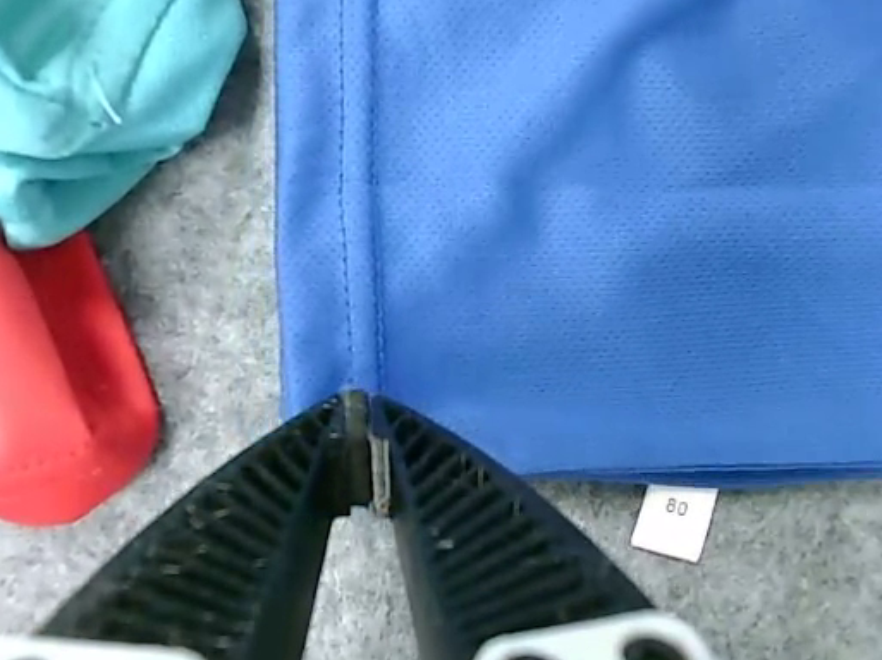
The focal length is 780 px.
Input: Please report the distance between the lens and the teal shirt at 40,38. Round it.
Output: about 12 cm
Input: Can you tell how far the small white tag is from the camera? Round it.
Output: about 15 cm
Input: How far away from the viewer does the blue shirt at 643,177 sit? Round it.
Output: about 15 cm
